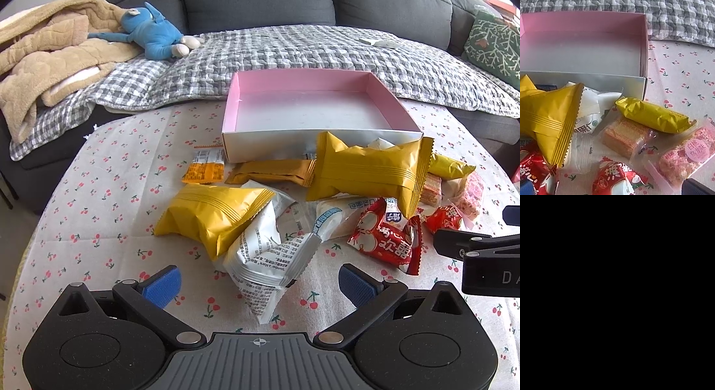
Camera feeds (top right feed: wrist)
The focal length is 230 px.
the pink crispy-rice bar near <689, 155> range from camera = 209 mm
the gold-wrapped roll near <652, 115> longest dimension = 78 mm
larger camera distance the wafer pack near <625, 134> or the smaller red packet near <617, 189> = The wafer pack
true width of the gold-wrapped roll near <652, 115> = 25 mm
